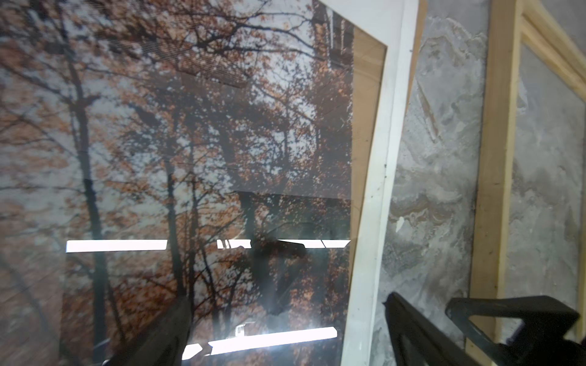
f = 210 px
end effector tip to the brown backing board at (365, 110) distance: 12.6 cm
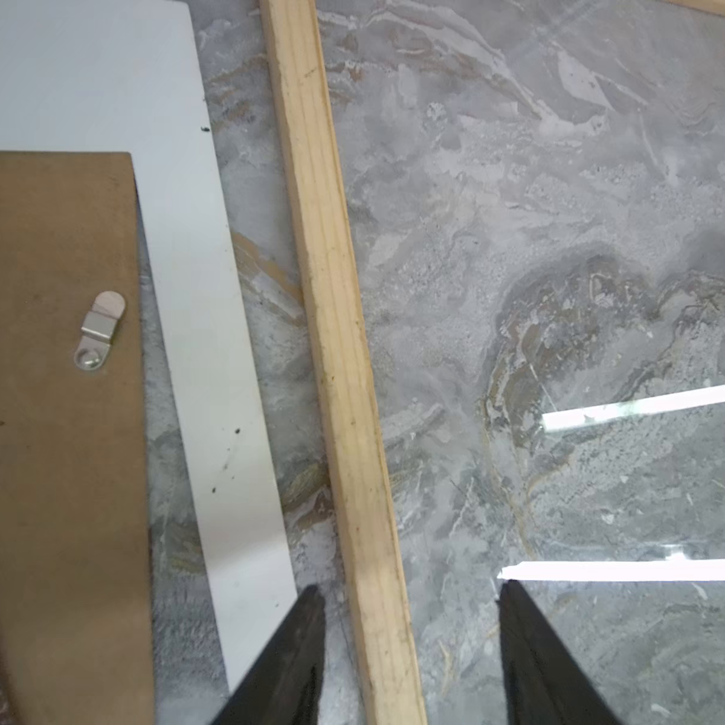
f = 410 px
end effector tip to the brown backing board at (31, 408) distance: 11.7 cm
